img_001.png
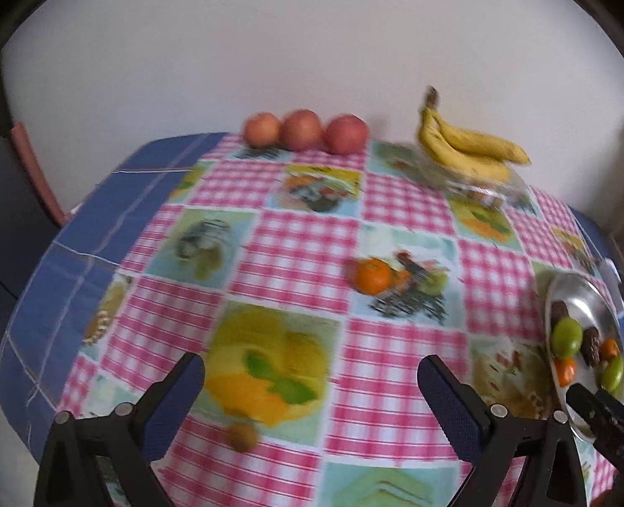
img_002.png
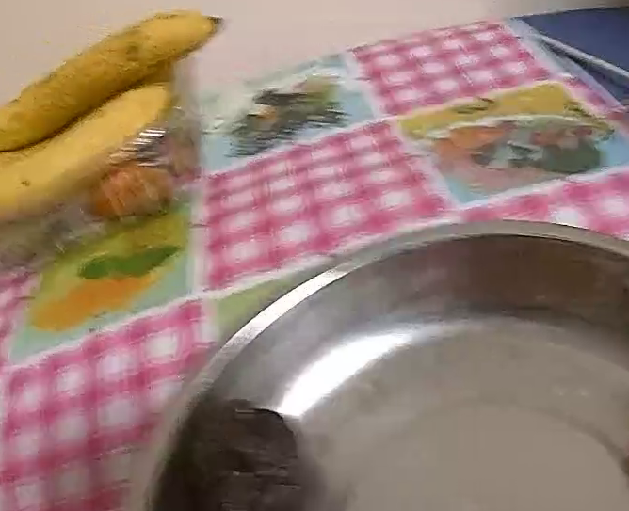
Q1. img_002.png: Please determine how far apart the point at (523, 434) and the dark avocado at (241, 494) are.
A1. 10.0 cm

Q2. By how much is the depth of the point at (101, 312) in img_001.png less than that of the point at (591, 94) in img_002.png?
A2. 11.0 cm

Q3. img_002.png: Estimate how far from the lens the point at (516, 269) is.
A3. 21.3 cm

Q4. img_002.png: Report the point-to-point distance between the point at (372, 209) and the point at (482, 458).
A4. 13.6 cm

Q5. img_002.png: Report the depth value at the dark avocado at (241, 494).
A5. 16.8 cm

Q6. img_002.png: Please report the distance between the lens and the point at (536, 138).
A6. 30.2 cm

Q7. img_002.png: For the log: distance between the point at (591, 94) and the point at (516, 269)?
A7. 19.4 cm

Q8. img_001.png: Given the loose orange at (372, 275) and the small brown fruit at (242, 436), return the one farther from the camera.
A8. the loose orange

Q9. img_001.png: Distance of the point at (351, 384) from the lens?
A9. 18.6 cm

